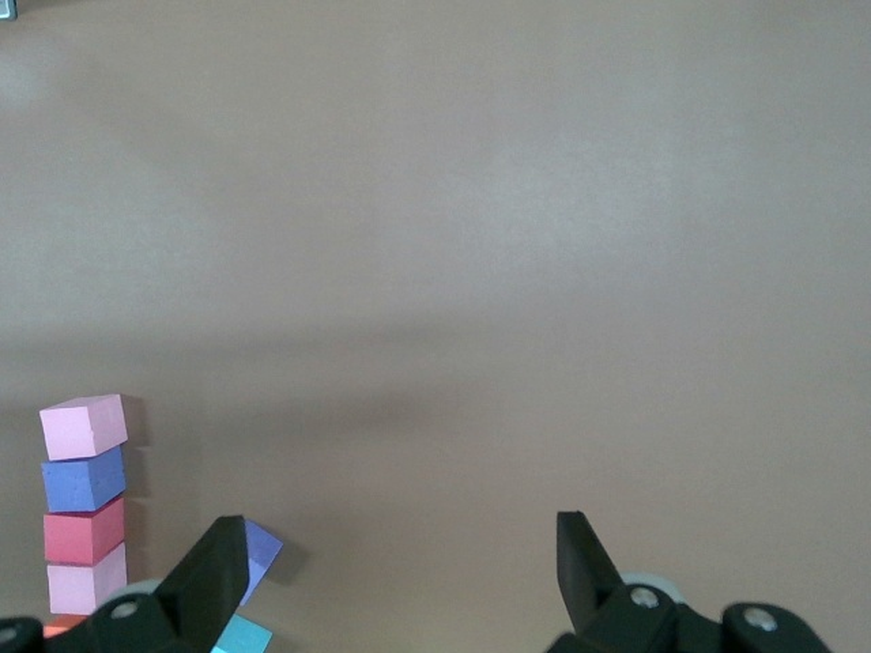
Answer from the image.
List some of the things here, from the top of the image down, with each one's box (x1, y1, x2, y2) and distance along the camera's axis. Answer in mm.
1. pink cube: [39, 395, 128, 461]; 609 mm
2. cyan cube: [42, 446, 127, 513]; 618 mm
3. pink cube: [44, 497, 124, 566]; 625 mm
4. pink cube: [48, 544, 127, 615]; 636 mm

